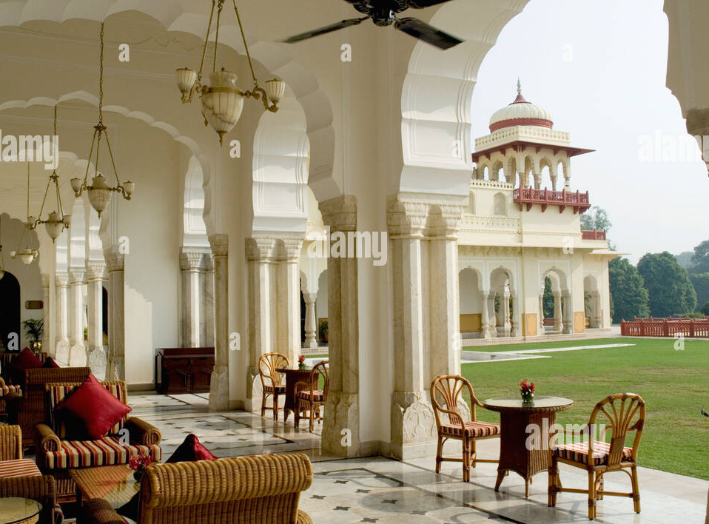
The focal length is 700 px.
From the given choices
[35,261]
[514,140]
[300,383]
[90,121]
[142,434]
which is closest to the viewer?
[142,434]

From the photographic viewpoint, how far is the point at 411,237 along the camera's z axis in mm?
7270

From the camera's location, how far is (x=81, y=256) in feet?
58.4

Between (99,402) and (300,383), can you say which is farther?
(300,383)

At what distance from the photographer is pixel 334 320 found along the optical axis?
756 cm

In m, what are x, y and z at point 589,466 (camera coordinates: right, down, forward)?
(1.65, 1.44, 4.93)

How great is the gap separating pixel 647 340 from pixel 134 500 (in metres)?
28.1

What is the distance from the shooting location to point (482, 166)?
109 feet

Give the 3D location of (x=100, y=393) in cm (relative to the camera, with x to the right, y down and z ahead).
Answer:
(-217, 112, 597)

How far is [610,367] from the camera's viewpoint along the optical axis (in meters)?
17.2

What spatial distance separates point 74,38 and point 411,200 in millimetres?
5916

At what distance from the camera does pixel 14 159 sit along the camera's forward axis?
12.3 meters

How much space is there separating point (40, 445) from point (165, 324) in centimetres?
821

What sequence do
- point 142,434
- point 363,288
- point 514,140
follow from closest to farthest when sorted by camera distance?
point 142,434 < point 363,288 < point 514,140

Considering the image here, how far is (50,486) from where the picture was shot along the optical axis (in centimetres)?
371

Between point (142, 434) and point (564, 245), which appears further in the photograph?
point (564, 245)

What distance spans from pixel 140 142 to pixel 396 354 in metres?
8.11

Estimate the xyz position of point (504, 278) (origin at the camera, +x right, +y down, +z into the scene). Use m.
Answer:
(6.99, 0.79, 32.94)

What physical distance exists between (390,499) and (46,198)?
1648 centimetres

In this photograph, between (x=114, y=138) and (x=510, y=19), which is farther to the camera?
(x=114, y=138)

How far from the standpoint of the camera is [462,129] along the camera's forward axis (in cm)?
740

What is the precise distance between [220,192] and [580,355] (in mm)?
14356

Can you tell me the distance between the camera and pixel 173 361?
1305cm
